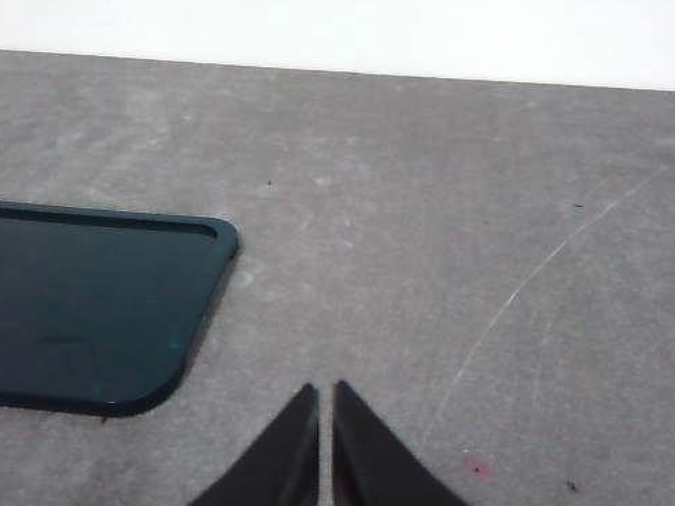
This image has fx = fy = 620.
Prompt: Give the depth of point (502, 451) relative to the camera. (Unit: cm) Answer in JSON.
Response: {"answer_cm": 26.2}

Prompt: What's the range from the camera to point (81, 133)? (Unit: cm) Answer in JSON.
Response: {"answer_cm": 52.4}

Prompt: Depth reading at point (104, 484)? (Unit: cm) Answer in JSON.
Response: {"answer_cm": 23.9}

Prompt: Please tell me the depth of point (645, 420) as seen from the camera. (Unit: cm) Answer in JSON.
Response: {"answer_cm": 28.1}

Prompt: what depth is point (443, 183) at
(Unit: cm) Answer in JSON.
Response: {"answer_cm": 47.5}

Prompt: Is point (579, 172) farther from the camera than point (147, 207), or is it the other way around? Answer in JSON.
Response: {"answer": "point (579, 172)"}

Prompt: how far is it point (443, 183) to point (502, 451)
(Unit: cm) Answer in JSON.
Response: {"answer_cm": 25.3}

